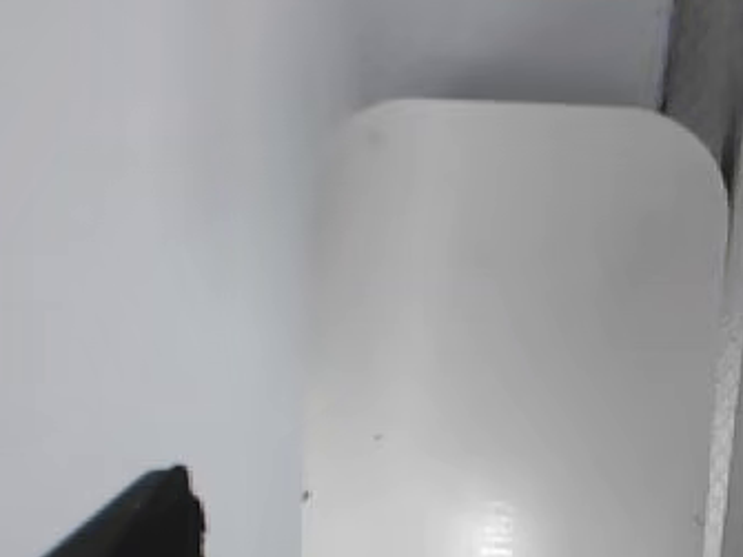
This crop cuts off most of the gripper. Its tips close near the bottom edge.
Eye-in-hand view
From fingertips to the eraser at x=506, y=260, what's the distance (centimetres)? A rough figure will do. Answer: ~6 cm
